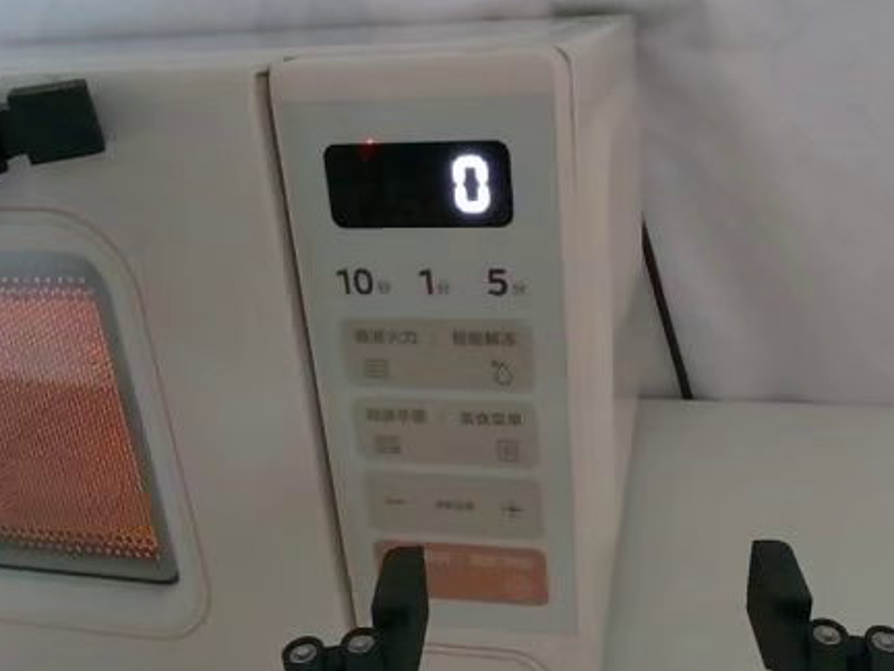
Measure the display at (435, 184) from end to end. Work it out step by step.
Actual span ≈ 5.1 cm
Endpoints: (328, 184), (510, 184)
Span in pixels = 510 − 328 = 182 px
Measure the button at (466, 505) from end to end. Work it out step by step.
Actual span ≈ 5.7 cm
Endpoints: (368, 502), (542, 509)
Span in pixels = √((542 − 368)² + (509 − 502)²) = 174 px
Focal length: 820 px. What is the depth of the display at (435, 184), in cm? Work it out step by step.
Depth = focal length × actual span / span in pixels = 820 × 5.1 / 182 = 23.0 cm
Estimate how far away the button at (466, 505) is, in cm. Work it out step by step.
Depth = focal length × actual span / span in pixels = 820 × 5.7 / 174 = 26.9 cm
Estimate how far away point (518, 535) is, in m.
0.258
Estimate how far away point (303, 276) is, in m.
0.238
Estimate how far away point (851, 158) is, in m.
0.477
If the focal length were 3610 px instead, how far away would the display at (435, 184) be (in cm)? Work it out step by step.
Depth = focal length × actual span / span in pixels = 3610 × 5.1 / 182 = 101.2 cm
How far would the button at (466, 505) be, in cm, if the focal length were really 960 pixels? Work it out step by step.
Depth = focal length × actual span / span in pixels = 960 × 5.7 / 174 = 31.4 cm
